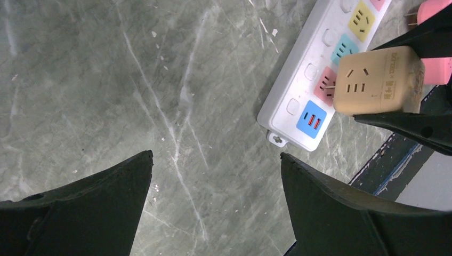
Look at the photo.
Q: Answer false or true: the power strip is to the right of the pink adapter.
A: false
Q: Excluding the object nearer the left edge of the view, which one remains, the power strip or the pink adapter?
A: the pink adapter
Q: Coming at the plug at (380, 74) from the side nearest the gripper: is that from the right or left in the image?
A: left
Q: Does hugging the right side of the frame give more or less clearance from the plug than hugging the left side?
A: less
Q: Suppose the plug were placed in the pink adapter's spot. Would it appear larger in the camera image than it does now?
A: no
